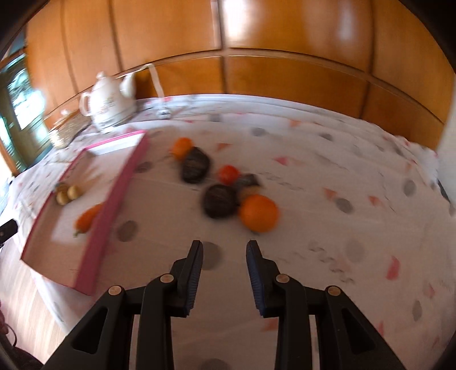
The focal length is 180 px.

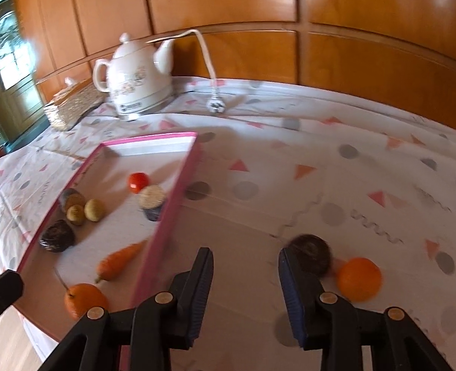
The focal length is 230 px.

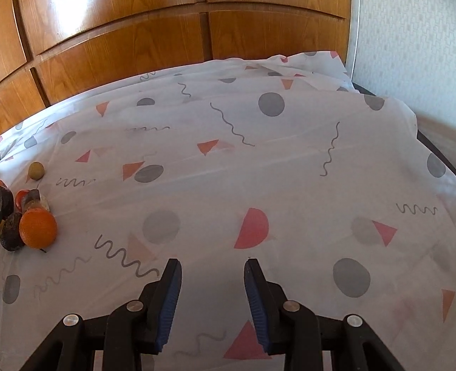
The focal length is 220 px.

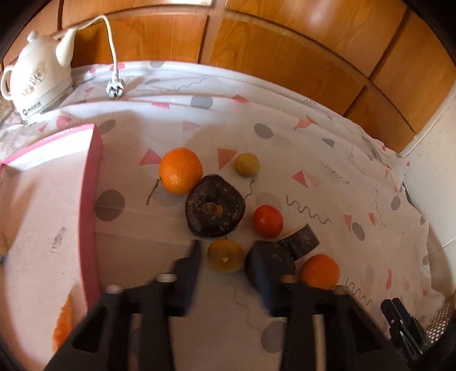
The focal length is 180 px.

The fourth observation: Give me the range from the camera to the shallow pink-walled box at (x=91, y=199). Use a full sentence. The shallow pink-walled box at (x=91, y=199) is at a depth of 4.7 in.
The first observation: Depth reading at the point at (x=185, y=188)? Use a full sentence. The z-distance from the camera to the point at (x=185, y=188) is 9.2 in.
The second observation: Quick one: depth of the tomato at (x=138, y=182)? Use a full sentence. The tomato at (x=138, y=182) has a depth from the camera of 10.8 in.
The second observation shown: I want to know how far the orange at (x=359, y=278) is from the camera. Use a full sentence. The distance from the camera to the orange at (x=359, y=278) is 5.9 in.
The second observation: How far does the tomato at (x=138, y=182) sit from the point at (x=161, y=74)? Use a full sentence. The estimated distance from the tomato at (x=138, y=182) to the point at (x=161, y=74) is 12.0 in.
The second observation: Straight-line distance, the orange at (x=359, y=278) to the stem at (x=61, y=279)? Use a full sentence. The estimated distance from the stem at (x=61, y=279) to the orange at (x=359, y=278) is 12.1 in.
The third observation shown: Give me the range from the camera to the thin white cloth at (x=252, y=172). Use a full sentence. The thin white cloth at (x=252, y=172) appears at a camera distance of 7.9 in.
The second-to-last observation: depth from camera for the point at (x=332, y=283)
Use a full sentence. The range from the camera to the point at (x=332, y=283) is 4.8 in.
